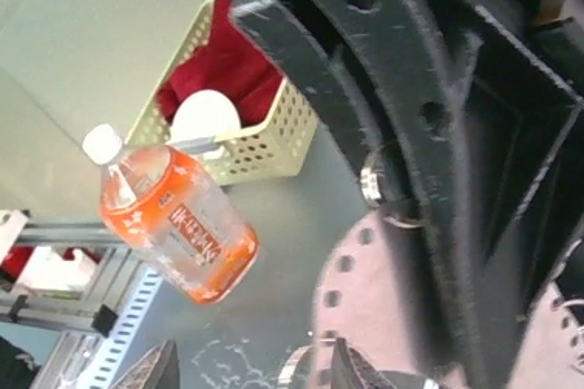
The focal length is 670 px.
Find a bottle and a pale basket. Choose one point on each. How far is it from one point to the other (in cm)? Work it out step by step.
Bottle: pixel (170, 213), depth: about 58.9 cm
Pale basket: pixel (266, 150), depth: about 69.9 cm
Offset across the image: about 11.5 cm
Depth offset = 69.9 - 58.9 = 11.0 cm
Total distance = sqrt(offset across the image^2 + depth offset^2) = sqrt(11.5^2 + 11.0^2) = 15.9 cm
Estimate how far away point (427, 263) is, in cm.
17.3
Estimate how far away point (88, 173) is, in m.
1.726
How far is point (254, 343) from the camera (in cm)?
61.9
